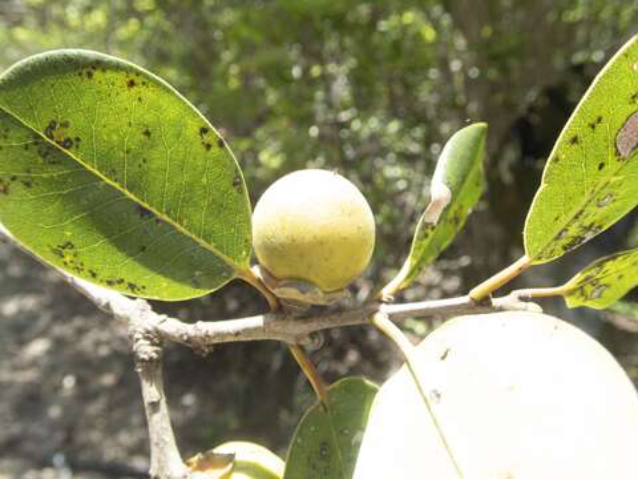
Does the green fruit near (314, 229) lie beyond 8.3 centimetres of the camera?
(a) Yes
(b) No

a

Is the spot at (439, 397) at a shallower depth than the glossy leaf near (447, 201)?
(a) Yes
(b) No

a

Find the distance between the thin stem near (500, 278) and the camera.
(a) 9 centimetres
(b) 17 centimetres

b

Checking: how far is the spot at (609, 210) from my camera right now?
(a) 27 centimetres
(b) 17 centimetres
(c) 42 centimetres
(d) 67 centimetres

b

Let me know the depth of the spot at (161, 258).
(a) 32 centimetres
(b) 59 centimetres
(c) 17 centimetres

c

does the spot at (88, 208) exceed 8 centimetres in distance from the camera
(a) Yes
(b) No

a

